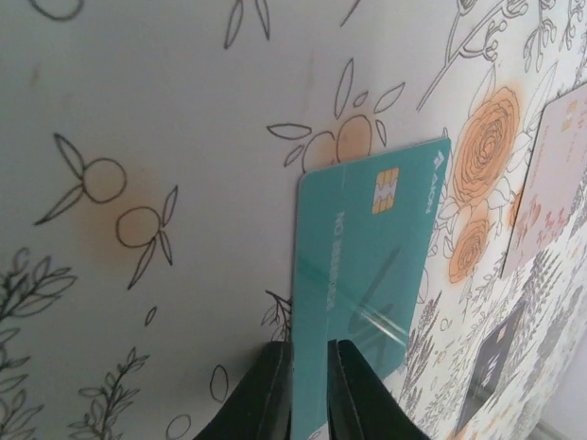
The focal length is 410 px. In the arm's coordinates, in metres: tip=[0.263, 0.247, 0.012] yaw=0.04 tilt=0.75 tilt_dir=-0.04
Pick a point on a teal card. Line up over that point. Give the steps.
Teal card: pixel (370, 198)
Where the gripper would land: (295, 345)
Gap right in the image: about 0.024 m
Gap up in the image: about 0.032 m
Image right, in the arm's axes = (cos(yaw), sin(yaw)) = (cos(0.04), sin(0.04)) = (0.999, 0.040)
Image up, in the arm's axes = (-sin(yaw), cos(yaw)) = (-0.040, 0.999)
Move = gap right * image right + gap up * image up = 0.024 * (0.999, 0.040) + 0.032 * (-0.040, 0.999) = (0.023, 0.033) m
New position = tip + move = (0.263, 0.247) + (0.023, 0.033) = (0.286, 0.280) m
Length of the move = sqrt(0.023^2 + 0.033^2) = 0.040 m
Lined up already (within 0.02 m)? 0.040 >= 0.02, so no
